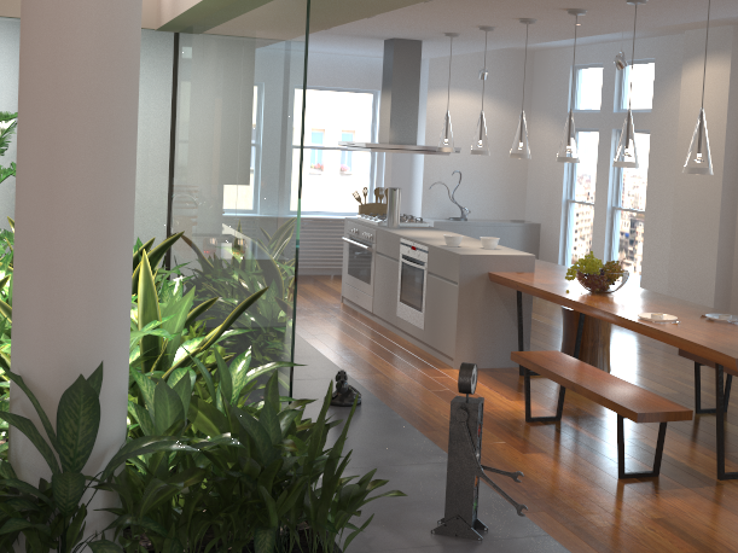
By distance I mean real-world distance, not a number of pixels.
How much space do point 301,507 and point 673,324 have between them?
3.16m

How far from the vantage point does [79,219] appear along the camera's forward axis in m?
3.00

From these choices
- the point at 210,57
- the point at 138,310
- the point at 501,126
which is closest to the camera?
the point at 138,310

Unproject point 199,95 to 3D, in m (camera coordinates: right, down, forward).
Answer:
(-0.98, -1.05, 6.23)

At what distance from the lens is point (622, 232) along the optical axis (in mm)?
10583

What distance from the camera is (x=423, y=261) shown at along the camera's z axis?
8.32 meters

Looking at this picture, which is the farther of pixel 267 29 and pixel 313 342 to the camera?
pixel 313 342

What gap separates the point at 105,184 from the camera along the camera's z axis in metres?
3.02

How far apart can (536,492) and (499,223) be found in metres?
7.04

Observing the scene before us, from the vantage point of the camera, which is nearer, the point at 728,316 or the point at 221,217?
the point at 221,217

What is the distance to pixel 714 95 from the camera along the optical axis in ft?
28.8

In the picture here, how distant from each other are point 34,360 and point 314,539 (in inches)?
39.2

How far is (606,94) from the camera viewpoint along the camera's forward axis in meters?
10.7

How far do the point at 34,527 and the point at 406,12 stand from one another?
5270 mm

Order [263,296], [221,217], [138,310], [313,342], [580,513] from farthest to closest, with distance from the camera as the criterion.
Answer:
1. [313,342]
2. [221,217]
3. [580,513]
4. [263,296]
5. [138,310]

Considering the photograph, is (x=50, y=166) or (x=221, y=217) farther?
(x=221, y=217)

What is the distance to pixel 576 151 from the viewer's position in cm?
685

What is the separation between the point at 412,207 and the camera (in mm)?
12377

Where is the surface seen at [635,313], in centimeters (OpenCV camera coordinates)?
(154, 21, 613)

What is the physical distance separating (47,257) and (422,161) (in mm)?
9280

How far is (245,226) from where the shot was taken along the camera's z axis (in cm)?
490

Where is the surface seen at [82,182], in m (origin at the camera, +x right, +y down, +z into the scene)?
(-0.79, -0.26, 2.99)

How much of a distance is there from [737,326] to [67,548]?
4013mm
